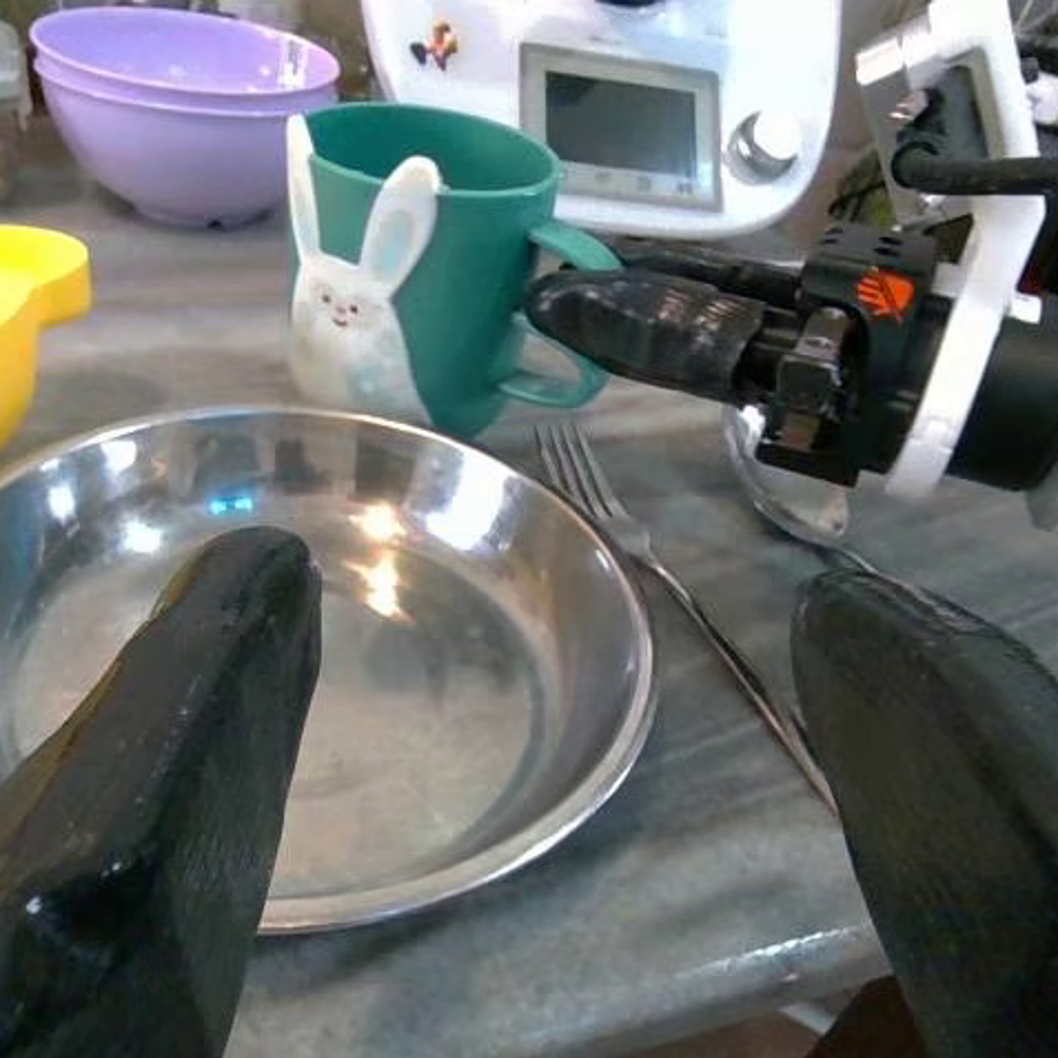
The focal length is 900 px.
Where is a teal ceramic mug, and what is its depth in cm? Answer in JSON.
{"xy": [422, 205], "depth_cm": 23.2}
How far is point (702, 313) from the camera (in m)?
0.217
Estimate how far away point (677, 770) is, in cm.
21.2
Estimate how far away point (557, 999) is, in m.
0.165
